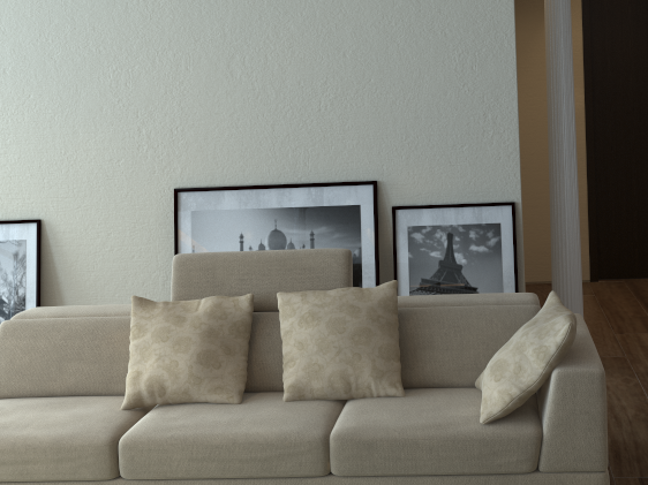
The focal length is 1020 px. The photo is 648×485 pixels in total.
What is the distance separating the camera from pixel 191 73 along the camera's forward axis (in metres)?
5.93

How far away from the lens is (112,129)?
605 centimetres

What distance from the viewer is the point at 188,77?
5934 mm

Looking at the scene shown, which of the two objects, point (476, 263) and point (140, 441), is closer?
point (140, 441)

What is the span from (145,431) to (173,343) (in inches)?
17.2

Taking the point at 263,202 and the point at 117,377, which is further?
the point at 263,202

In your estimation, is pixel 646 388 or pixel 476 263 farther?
pixel 476 263

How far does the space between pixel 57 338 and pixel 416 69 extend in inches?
96.6

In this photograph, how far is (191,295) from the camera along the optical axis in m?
4.51

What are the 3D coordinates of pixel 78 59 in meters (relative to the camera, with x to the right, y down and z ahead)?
(-1.41, -1.07, 6.03)

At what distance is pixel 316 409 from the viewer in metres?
4.02

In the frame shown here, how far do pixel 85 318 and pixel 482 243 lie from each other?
225 cm

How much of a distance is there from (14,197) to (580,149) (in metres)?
4.59

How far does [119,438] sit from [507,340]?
5.14 ft

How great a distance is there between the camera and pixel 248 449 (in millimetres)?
3810

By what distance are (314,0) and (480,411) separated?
2.85m

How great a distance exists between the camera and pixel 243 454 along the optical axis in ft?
12.5

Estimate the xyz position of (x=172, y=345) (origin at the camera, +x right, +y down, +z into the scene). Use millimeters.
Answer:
(-609, 413, 4253)

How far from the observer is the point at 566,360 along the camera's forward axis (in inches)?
146

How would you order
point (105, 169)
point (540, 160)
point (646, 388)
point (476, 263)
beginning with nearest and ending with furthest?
point (646, 388), point (476, 263), point (105, 169), point (540, 160)

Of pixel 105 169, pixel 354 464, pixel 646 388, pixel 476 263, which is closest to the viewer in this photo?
pixel 354 464

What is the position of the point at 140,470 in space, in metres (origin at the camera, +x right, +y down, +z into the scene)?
(-0.67, 0.83, 3.89)

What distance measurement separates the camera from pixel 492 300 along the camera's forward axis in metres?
4.39
